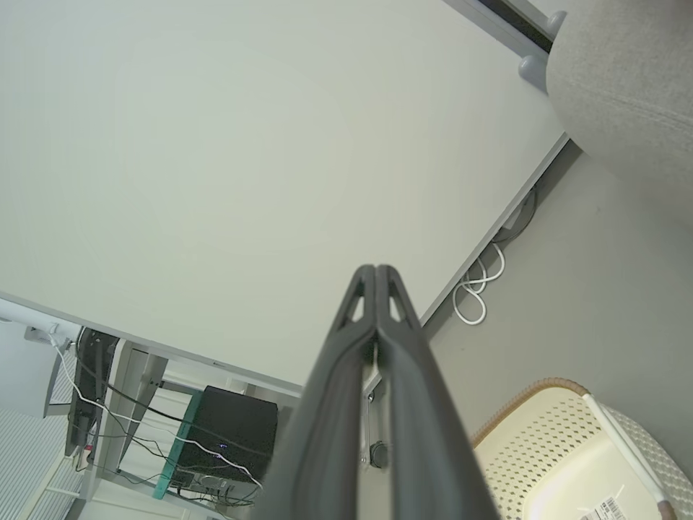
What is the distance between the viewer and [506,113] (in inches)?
25.11

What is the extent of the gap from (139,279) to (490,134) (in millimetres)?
814

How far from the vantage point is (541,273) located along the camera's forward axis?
0.675 meters

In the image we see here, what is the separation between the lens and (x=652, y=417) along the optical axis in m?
0.408

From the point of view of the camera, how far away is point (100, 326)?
875mm

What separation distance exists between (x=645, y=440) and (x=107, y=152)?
91.2cm

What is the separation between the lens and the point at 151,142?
2.189 ft

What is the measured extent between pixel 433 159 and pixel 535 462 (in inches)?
21.39

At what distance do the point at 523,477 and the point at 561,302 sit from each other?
29.8 centimetres

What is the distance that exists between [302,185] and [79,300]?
59.9 cm

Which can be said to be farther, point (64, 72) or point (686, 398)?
point (64, 72)

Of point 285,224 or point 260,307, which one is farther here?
point 260,307

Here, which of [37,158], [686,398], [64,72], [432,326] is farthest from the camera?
[432,326]

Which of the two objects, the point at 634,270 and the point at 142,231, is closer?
the point at 634,270

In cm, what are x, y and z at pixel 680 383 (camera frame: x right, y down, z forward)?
(41.6, 15.6, 39.1)

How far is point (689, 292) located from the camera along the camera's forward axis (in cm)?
41.7

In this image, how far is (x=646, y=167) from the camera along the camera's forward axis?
242mm

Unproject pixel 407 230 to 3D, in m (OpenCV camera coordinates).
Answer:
(0.132, -0.066, 0.764)

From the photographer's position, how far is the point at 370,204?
0.732m

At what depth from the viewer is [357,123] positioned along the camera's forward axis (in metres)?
0.647

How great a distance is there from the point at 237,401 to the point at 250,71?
6.269ft

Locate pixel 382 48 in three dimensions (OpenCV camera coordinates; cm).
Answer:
(5.9, -35.8, 58.2)

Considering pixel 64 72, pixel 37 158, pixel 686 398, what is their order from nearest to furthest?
1. pixel 686 398
2. pixel 64 72
3. pixel 37 158
